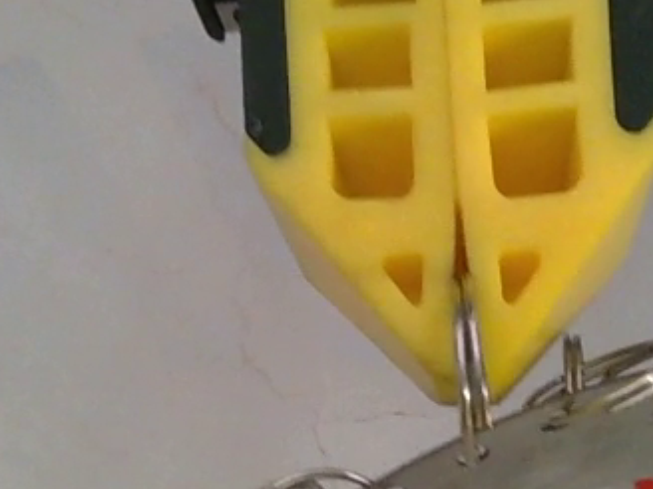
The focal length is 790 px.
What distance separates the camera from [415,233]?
0.093m

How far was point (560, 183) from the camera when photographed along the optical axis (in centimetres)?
10.0

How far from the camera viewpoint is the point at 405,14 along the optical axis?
0.317 ft

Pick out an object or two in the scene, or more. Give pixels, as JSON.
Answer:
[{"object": "keyring", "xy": [594, 464]}, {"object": "split ring", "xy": [472, 374]}]

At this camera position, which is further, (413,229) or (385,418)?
(385,418)

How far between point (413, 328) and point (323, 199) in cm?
1.9

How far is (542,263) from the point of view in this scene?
90mm

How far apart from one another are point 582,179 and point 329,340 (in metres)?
0.263

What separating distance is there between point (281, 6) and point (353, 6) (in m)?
0.010

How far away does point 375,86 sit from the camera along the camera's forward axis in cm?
10.2

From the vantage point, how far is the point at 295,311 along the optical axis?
362 mm

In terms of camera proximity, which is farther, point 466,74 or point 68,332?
point 68,332

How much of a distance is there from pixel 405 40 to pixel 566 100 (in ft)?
0.069

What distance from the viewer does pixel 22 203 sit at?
46.1 centimetres

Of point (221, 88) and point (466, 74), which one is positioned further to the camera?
point (221, 88)

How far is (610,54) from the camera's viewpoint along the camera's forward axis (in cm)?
9.2

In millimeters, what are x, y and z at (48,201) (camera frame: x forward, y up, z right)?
(457, 24, -160)

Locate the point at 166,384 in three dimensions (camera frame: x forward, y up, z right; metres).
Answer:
(0.352, -0.063, -0.072)
